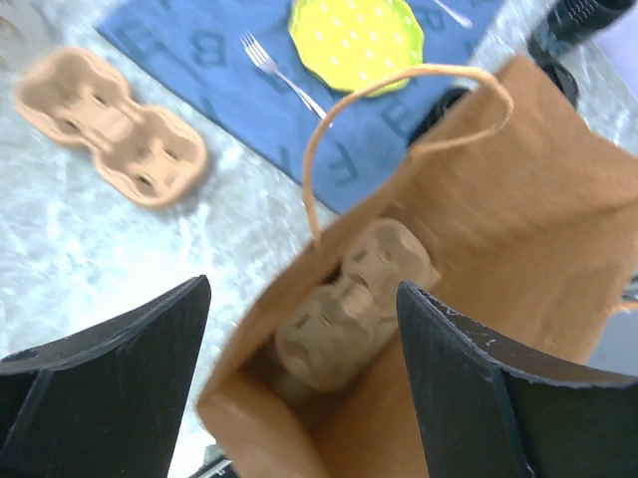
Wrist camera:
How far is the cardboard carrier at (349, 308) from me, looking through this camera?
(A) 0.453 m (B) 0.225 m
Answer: (A) 0.453 m
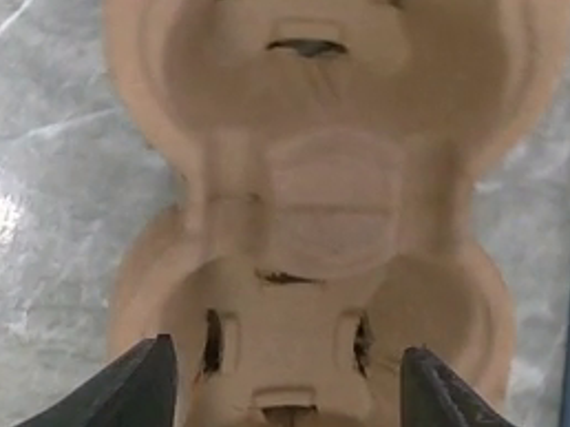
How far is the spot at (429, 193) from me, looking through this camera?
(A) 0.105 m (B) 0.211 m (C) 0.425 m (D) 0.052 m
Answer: (B) 0.211 m
